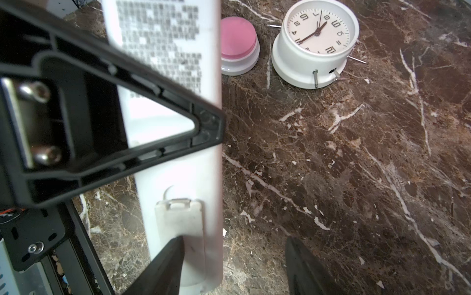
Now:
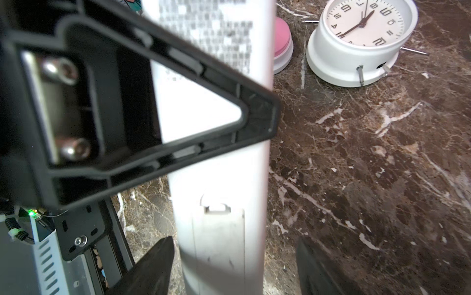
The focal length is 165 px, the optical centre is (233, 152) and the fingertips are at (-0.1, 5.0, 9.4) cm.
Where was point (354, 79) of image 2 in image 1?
[310, 82]
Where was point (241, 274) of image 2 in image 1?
[203, 262]
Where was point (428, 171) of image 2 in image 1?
[367, 162]
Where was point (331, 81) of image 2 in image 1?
[292, 82]
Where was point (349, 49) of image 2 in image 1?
[306, 54]
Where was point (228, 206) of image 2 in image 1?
[188, 201]
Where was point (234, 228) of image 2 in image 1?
[193, 220]
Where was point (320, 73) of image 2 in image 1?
[283, 74]
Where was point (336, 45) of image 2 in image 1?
[295, 50]
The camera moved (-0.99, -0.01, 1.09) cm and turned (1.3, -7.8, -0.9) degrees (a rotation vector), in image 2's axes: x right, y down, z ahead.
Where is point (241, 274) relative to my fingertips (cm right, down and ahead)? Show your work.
Same point in image 1: (203, 262)
Lens distortion: small
Corrected for the turn = (203, 262) rotated by (-1.3, 7.8, 0.9) degrees = (224, 265)
Disparity in x = 224 - 241 = -17 px
Pixels from centre = 224 - 233 = -9 px
Depth = (focal length * move right - pixels from centre * move ahead) / disparity = (165 * (-0.99) - (-9) * 1.09) / (-17) = (-163.35 - (-9.81)) / (-17) = -153.54 / (-17) = 9.0 cm
Right of the camera ≈ 0.4 cm
Down from the camera ≈ 6.2 cm
Offset = (right, down, depth) - fingertips = (0.4, 6.2, 9.0) - (-0.1, 5.0, 9.4) = (0.5, 1.2, -0.4) cm
Between the fingers? yes
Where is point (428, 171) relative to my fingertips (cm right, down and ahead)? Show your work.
Same point in image 1: (367, 162)
Lens distortion: small
Corrected for the turn = (367, 162) rotated by (-1.3, 7.8, 0.9) degrees = (409, 170)
Disparity in x = 409 - 428 = -19 px
Pixels from centre = 409 - 233 = 176 px
Depth = (focal length * move right - pixels from centre * move ahead) / disparity = (165 * (-0.99) - 176 * 1.09) / (-19) = (-163.35 - 191.84) / (-19) = -355.19 / (-19) = 18.7 cm
Right of the camera ≈ 22.1 cm
Down from the camera ≈ 2.0 cm
Offset = (right, down, depth) - fingertips = (22.1, 2.0, 18.7) - (-0.1, 5.0, 9.4) = (22.2, -3.0, 9.3) cm
Between the fingers? no
